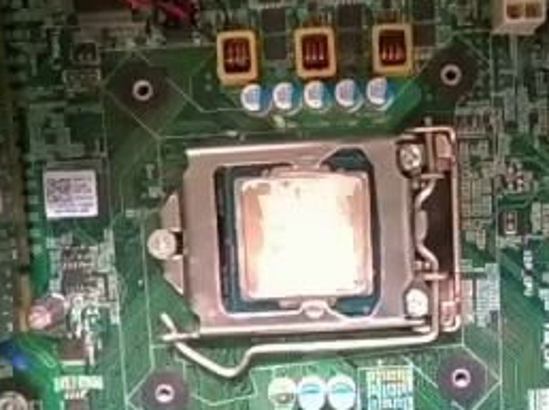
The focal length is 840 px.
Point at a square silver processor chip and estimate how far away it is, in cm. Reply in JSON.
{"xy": [303, 221], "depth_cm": 20.4}
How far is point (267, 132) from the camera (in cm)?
20.4
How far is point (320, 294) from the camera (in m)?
0.207
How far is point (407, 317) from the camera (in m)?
0.209
